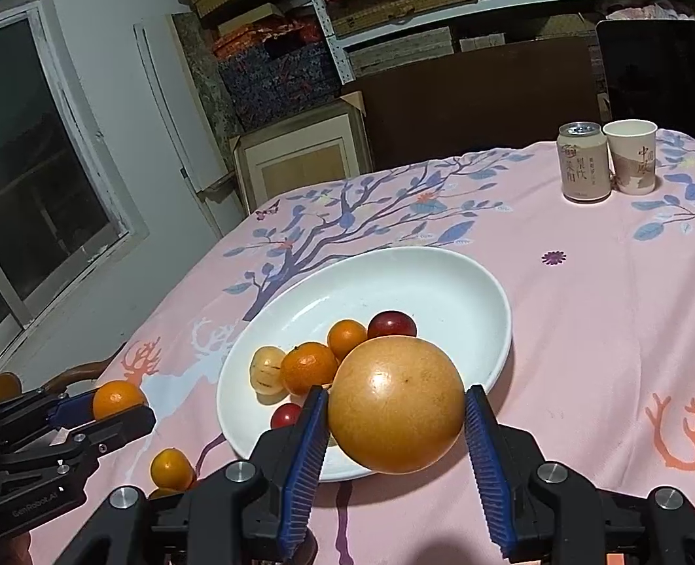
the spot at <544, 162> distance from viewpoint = 55 centimeters
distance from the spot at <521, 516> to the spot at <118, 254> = 160 centimeters
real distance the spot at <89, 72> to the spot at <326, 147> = 102 centimeters
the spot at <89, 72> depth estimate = 115 centimeters
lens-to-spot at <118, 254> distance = 136 centimeters
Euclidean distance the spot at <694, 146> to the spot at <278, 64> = 156 centimeters
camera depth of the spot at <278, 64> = 153 centimeters
